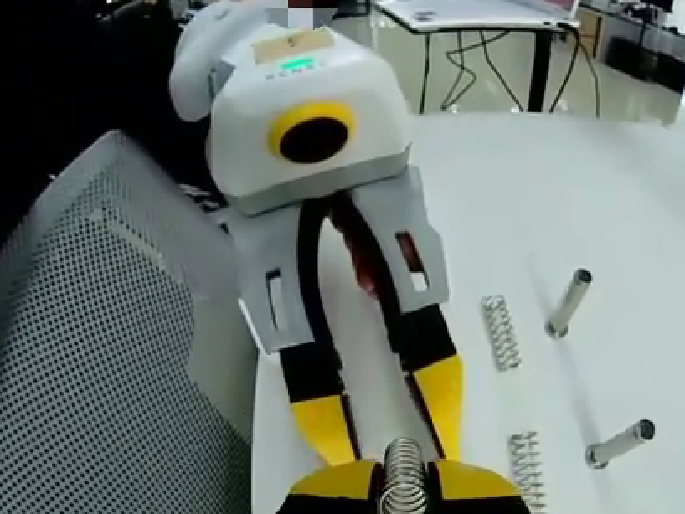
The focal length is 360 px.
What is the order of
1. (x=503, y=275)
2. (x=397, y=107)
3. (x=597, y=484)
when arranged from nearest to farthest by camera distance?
(x=397, y=107), (x=597, y=484), (x=503, y=275)

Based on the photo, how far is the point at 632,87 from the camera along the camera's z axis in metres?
2.52

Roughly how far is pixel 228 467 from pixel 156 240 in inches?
6.50

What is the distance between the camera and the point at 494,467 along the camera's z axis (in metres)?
0.16

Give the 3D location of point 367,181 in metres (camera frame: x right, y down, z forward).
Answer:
(0.010, -0.031, 0.145)

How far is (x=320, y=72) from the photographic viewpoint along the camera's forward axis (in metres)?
0.09

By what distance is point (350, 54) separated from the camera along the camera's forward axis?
0.09 m

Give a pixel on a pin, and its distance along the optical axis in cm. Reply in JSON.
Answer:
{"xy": [566, 303], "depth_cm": 18.2}

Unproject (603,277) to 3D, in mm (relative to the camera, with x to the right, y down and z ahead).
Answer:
(210, 9, 232)

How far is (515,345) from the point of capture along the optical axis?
0.677 ft

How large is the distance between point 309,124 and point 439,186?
267 mm

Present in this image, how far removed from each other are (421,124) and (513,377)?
36.7 cm

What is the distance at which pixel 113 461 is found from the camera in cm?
13.8

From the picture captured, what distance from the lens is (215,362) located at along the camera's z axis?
242mm

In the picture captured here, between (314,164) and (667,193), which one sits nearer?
(314,164)

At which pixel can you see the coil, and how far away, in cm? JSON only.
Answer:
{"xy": [407, 503], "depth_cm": 9.1}

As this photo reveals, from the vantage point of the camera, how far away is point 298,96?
0.09 metres

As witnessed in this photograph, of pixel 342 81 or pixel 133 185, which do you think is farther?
pixel 133 185

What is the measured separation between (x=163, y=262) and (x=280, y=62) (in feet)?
0.59
